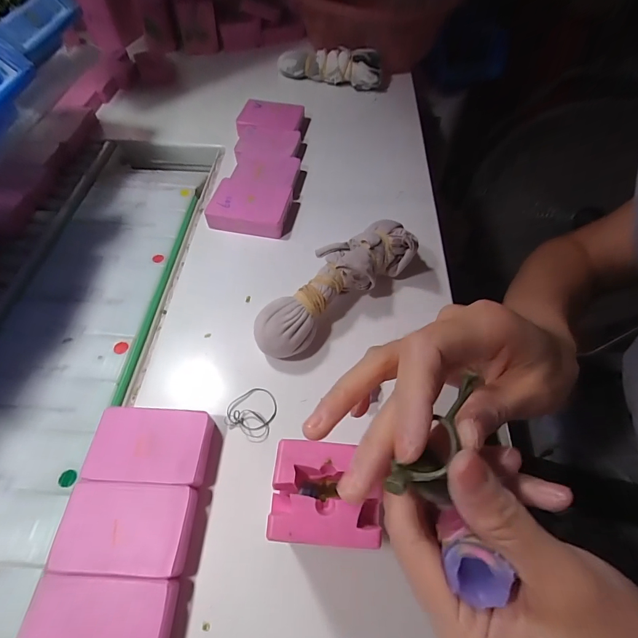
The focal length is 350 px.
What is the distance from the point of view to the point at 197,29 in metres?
0.557

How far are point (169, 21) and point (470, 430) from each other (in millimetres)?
714

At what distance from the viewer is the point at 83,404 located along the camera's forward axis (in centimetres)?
25.5

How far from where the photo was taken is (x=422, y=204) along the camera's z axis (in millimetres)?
386

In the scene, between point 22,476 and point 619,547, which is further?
point 619,547

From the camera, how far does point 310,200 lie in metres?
0.399

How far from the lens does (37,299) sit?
30.6 centimetres

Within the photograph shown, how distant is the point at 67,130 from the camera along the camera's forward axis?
1.429 ft

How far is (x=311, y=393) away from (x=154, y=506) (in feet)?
0.403

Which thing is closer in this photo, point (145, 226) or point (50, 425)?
point (50, 425)

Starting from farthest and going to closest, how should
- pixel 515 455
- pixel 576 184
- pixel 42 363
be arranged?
pixel 576 184, pixel 42 363, pixel 515 455

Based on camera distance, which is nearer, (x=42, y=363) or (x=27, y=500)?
(x=27, y=500)

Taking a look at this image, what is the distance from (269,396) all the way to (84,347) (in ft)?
0.501

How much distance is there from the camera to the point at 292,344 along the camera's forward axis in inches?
10.51

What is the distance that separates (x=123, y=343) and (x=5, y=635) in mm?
176

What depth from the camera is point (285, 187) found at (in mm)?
378

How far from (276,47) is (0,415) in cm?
64.7

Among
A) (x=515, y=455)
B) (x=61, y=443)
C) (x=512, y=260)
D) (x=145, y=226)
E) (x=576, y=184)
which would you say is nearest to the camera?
(x=515, y=455)

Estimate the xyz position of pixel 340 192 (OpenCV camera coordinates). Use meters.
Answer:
(0.025, -0.145, 0.404)

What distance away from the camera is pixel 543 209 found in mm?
811

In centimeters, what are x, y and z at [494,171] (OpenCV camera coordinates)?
(38.2, -32.0, 77.1)

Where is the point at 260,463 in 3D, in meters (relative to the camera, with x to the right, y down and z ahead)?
(-0.040, 0.100, 0.245)

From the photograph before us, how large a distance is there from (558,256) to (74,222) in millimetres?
456
